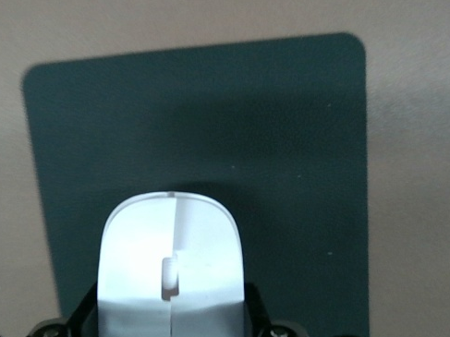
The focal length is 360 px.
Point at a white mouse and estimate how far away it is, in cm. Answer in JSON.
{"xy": [170, 274], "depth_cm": 12.9}
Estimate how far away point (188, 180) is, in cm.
17.6
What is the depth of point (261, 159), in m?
0.174
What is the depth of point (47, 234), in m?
0.183
